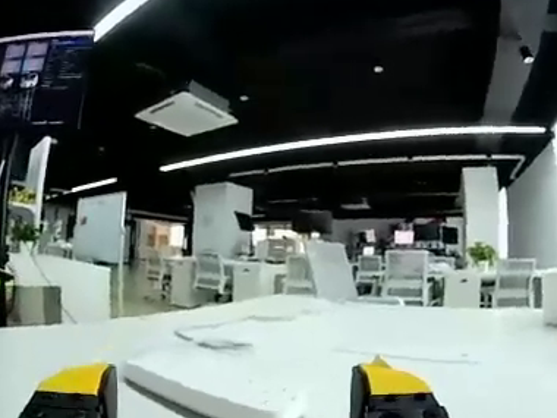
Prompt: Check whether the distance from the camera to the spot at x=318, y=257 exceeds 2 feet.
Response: Yes.

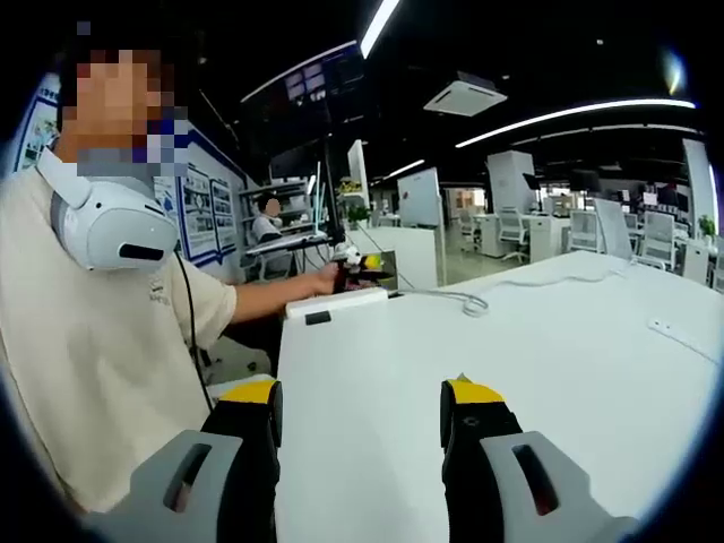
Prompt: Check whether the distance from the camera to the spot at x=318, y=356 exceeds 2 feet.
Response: No.

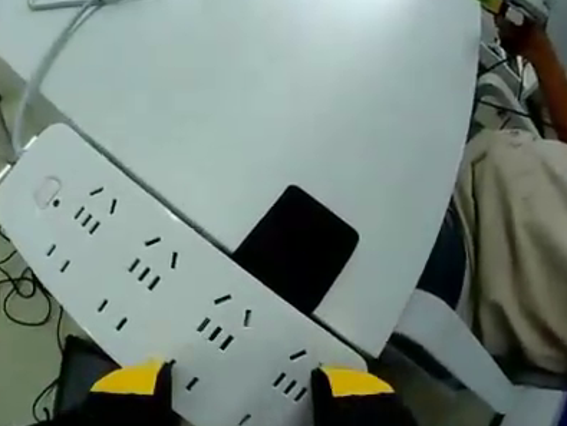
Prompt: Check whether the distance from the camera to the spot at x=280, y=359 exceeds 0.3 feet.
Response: Yes.

